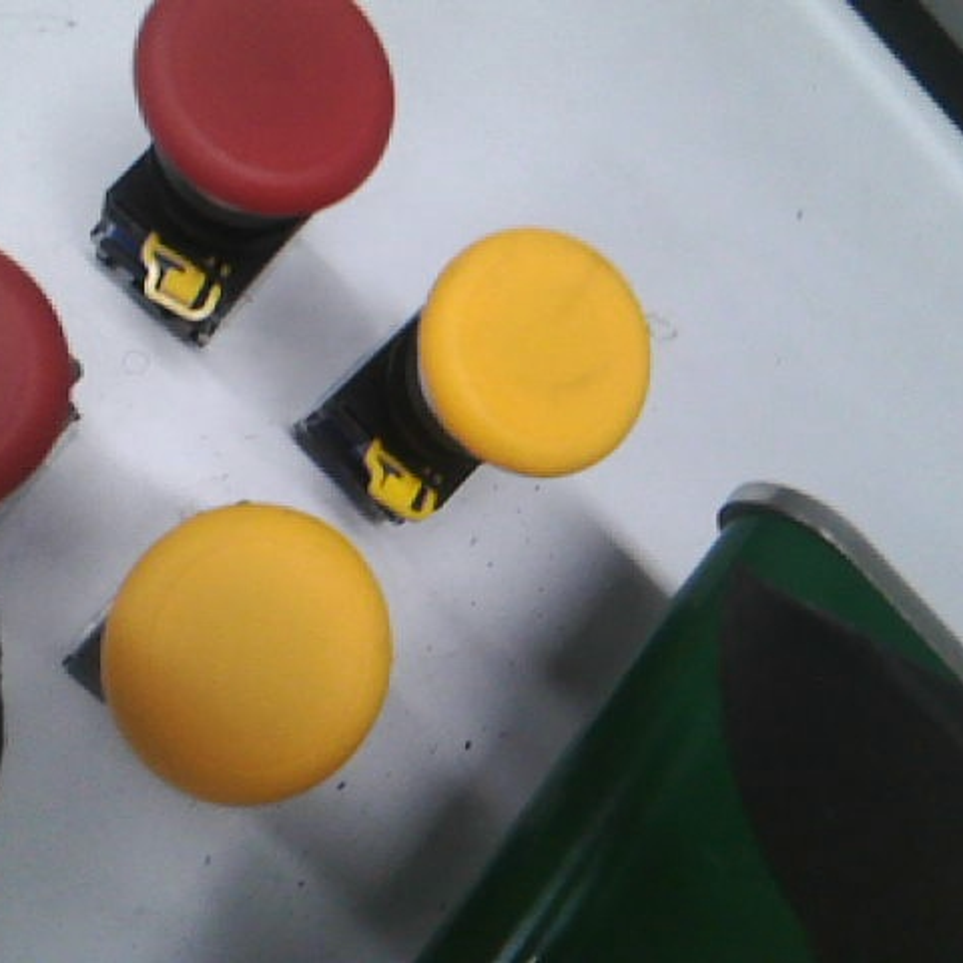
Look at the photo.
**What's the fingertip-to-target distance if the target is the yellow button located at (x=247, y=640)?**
Close to 0.020 m.

